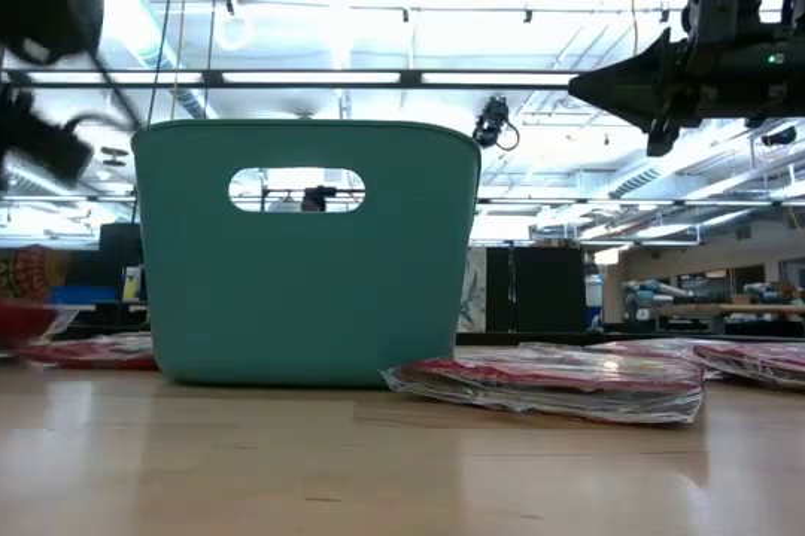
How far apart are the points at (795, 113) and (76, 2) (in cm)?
49.4
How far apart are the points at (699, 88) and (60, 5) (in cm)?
43.4
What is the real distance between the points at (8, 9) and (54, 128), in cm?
7.5
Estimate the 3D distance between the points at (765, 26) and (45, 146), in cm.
51.2
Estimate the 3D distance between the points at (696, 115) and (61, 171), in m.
0.473
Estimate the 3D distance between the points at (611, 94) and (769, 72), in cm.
10.1
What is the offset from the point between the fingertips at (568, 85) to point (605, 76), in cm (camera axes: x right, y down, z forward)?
2.1, 0.2, -2.4
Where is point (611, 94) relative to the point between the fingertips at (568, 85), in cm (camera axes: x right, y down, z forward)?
2.2, 1.9, -3.0
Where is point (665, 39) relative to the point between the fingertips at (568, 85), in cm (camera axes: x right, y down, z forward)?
4.8, -1.3, -5.9
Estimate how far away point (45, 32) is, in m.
0.254
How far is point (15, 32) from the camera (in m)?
0.260
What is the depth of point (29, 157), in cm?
30.0
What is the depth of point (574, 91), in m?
0.425
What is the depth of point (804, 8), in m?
0.366
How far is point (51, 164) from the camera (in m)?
0.306
